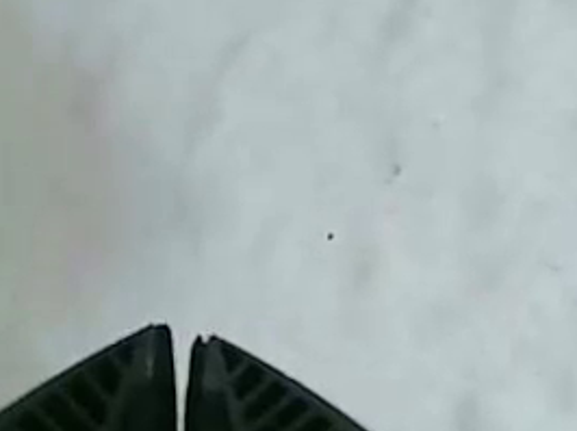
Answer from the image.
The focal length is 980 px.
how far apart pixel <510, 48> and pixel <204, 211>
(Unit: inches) Around 2.3 in.
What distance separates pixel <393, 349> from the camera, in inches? Maybe 6.4 in.
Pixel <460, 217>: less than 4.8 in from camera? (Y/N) N
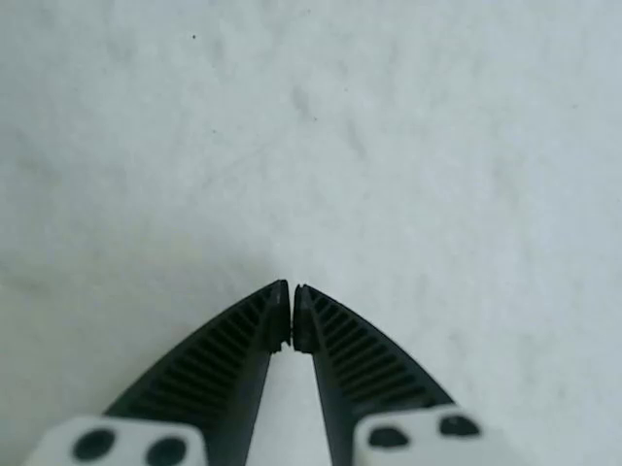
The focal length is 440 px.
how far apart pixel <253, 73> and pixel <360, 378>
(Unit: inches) Around 3.6 in.
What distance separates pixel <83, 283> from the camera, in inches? Maybe 4.9 in.
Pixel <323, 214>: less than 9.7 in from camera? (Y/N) Y
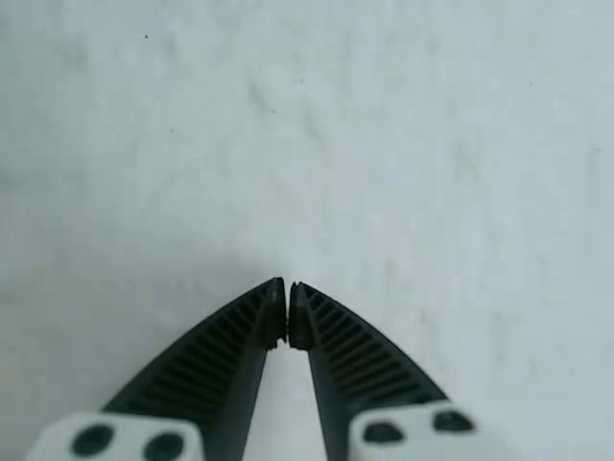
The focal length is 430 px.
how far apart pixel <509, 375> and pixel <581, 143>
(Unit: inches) Around 3.0 in.
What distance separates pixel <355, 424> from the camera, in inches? Maybe 2.9 in.
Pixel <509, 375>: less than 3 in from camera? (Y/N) N
